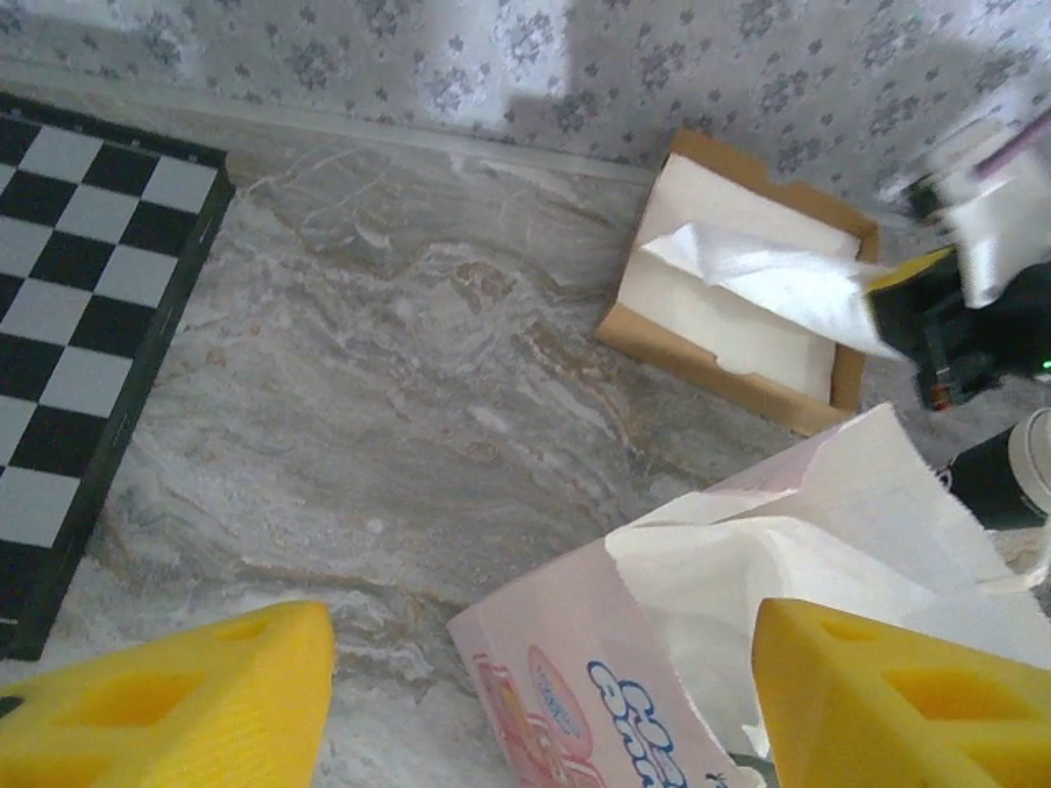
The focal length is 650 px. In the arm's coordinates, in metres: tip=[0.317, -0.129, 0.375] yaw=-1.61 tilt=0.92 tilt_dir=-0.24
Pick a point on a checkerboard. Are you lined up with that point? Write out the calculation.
Checkerboard: at (82, 329)
Where the gripper would land if it went straight down: (399, 687)
Error right in the image ≈ -0.221 m
Error up in the image ≈ 0.202 m
Image right, in the arm's axes = (cos(yaw), sin(yaw)) = (cos(-1.61), sin(-1.61)) = (-0.039, -0.999)
Image up, in the arm's axes = (-sin(yaw), cos(yaw)) = (0.999, -0.039)
Move = error right · image right + error up · image up = -0.221 · (-0.039, -0.999) + 0.202 · (0.999, -0.039) = (0.210, 0.213) m
Goal = tip + move = (0.317, -0.129) + (0.210, 0.213) = (0.527, 0.084) m
Distance to move = √(0.210² + 0.213²) = 0.299 m
Lined up (within 0.02 m)? 0.299 ≥ 0.02, so no
